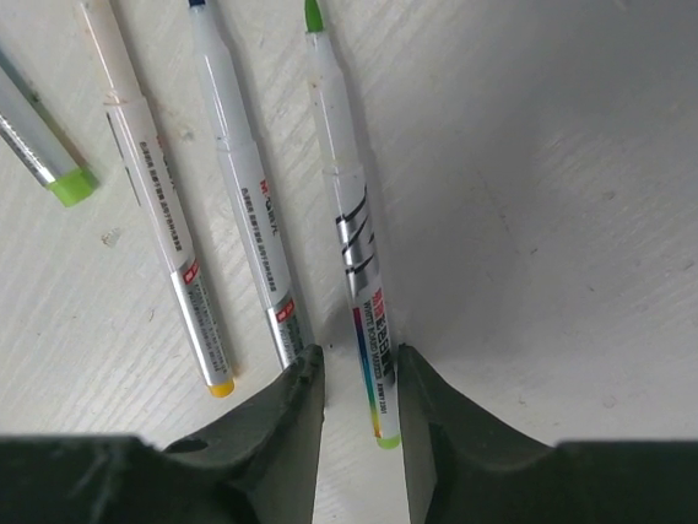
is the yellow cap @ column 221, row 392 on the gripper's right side no
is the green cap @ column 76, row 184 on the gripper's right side no
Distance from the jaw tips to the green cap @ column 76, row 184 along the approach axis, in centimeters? 2.6
